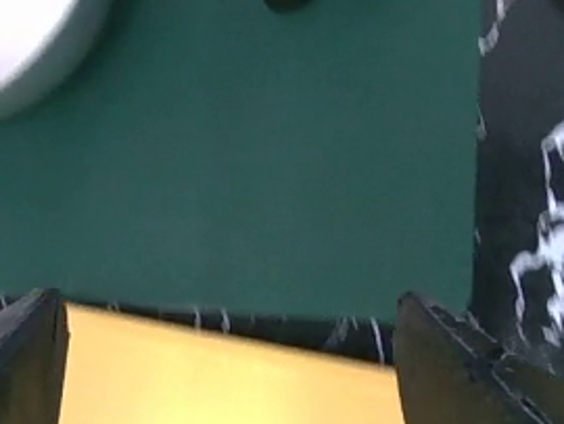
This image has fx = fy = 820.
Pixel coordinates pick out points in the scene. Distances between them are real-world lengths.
The straight-line distance between the point at (506, 310) and the point at (15, 247) is 9 in.
Along the camera's viewing axis, the point at (372, 377) is 13 in out.
The estimated distance from the point at (209, 245) to the point at (372, 377) is 3 in.
In camera coordinates, the point at (209, 245) has a depth of 14 in.
